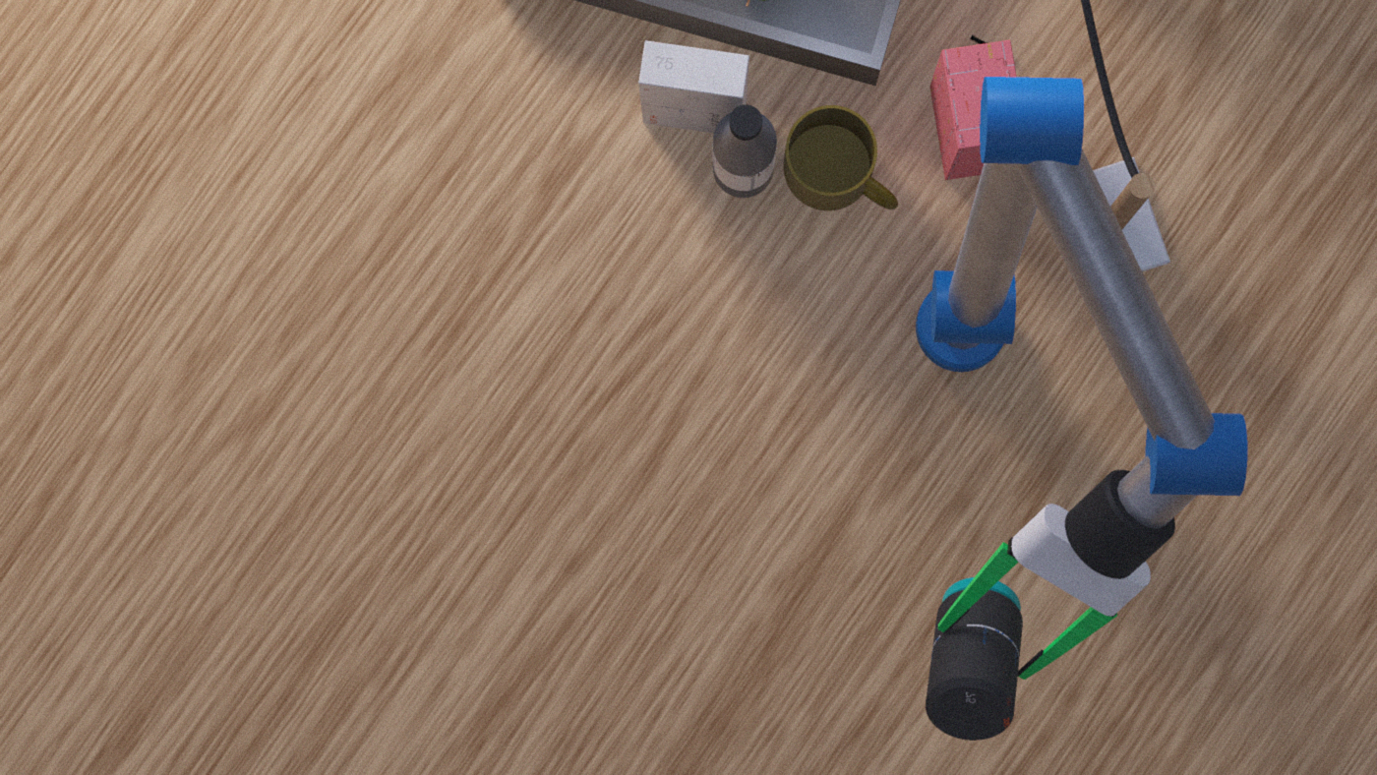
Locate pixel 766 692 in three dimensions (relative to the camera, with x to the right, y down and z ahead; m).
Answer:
(0.075, 0.294, 2.907)

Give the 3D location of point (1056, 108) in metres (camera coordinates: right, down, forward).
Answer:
(0.277, -0.210, 2.276)

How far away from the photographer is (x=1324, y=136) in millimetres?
2964

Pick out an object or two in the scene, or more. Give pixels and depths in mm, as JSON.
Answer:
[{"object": "box", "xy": [690, 86], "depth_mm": 2786}, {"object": "mug", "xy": [833, 160], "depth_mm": 2961}]

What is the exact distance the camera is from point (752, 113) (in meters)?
2.736

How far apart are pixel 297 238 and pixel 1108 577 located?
2.961 feet

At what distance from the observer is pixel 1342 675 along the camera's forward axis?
2.905 m

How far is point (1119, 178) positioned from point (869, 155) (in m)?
0.244

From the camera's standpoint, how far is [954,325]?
2.773 meters

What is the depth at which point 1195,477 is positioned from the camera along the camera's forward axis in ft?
7.992

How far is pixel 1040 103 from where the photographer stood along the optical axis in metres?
2.276

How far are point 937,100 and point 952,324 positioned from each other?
262 mm

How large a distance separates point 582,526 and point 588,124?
1.299 feet

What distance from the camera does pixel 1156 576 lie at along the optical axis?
291.7cm

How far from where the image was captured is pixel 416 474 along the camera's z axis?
2.934m
